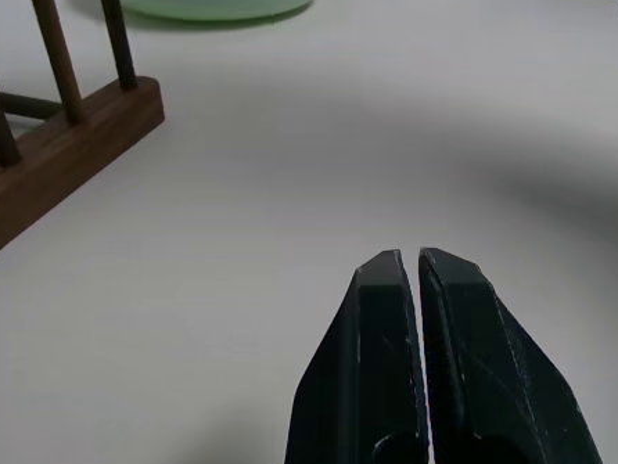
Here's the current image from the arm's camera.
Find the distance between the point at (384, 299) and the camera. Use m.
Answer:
0.077
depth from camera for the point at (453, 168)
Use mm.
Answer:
252
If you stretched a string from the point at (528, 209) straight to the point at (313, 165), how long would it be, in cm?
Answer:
9.7
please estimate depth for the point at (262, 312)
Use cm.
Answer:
17.9
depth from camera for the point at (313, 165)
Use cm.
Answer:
25.1
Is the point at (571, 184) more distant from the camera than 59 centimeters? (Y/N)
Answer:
N
